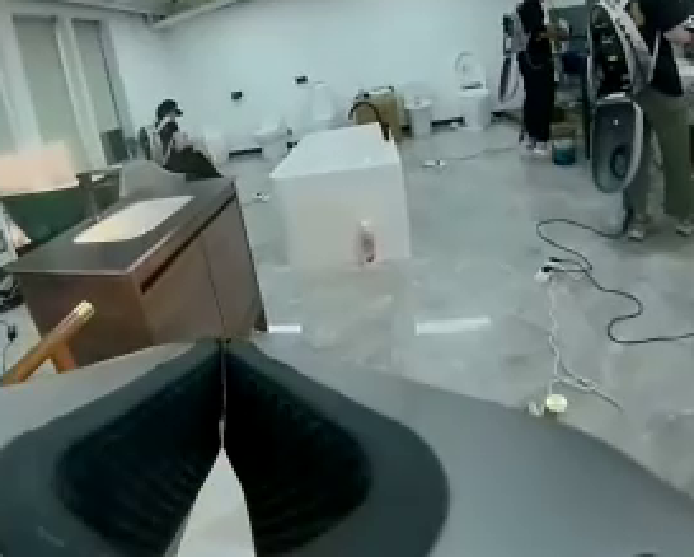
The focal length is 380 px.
far object the spot at pixel (x=97, y=21) vs the spot at pixel (x=456, y=324): the spot at pixel (x=97, y=21)
lens-to-spot at pixel (x=115, y=113) distance: 4.15 meters
the spot at pixel (x=29, y=222) distance from viewpoint: 2.69 meters
